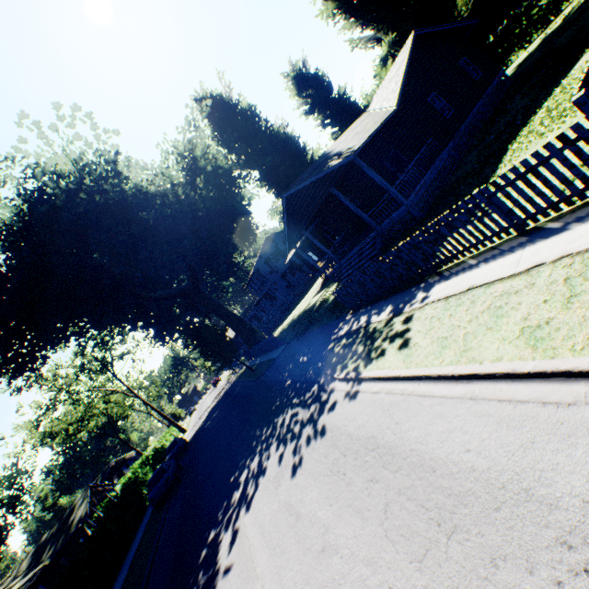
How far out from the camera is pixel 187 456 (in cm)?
2614

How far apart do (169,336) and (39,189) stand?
2118 cm

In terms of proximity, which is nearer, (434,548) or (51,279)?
(434,548)

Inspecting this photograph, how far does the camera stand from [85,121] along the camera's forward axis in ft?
82.9

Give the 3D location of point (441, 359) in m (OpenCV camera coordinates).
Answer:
(2.60, 1.15, 5.22)

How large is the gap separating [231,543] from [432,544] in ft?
20.0

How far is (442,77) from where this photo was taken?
1769 centimetres

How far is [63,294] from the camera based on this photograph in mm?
26469

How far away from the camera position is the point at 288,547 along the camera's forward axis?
17.4 feet

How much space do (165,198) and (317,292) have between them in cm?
1843

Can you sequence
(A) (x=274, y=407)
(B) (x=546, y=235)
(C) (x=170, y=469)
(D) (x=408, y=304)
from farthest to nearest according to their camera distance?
1. (C) (x=170, y=469)
2. (A) (x=274, y=407)
3. (D) (x=408, y=304)
4. (B) (x=546, y=235)

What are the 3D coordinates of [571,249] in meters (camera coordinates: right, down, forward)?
(4.17, -0.67, 4.43)

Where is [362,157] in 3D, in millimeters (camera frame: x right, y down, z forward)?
(4461, -9013, 19422)

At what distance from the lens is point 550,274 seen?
14.5 ft

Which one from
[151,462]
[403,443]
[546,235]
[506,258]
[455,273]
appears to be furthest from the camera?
[151,462]

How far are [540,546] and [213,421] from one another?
91.6 feet

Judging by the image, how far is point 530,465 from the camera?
118 inches

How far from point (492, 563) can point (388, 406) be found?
3105mm

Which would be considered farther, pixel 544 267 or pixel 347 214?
pixel 347 214

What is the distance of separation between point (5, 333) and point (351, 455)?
30024 mm

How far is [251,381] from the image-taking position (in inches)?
967

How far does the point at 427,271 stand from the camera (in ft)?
29.3

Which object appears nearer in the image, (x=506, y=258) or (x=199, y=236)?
(x=506, y=258)
